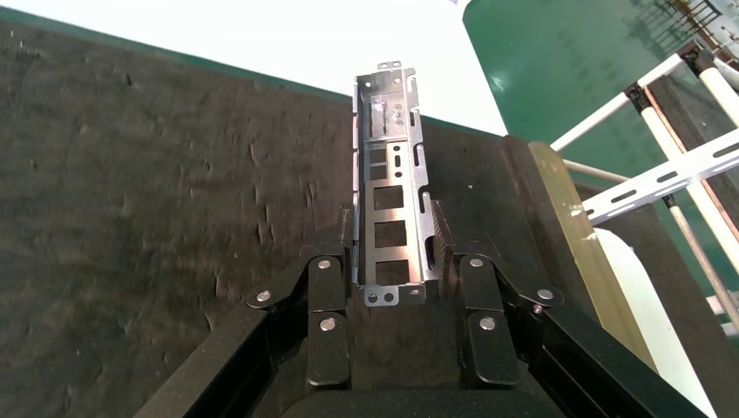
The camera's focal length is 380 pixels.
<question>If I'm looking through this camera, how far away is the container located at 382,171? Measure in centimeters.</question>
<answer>around 18.2cm</answer>
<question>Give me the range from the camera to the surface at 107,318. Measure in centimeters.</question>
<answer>around 13.5cm</answer>
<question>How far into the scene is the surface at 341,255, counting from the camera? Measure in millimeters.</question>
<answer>around 126mm</answer>
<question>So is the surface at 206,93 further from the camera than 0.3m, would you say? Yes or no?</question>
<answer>no</answer>
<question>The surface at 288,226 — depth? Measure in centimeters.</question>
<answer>around 18.6cm</answer>
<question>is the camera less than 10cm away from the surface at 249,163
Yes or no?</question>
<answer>no</answer>
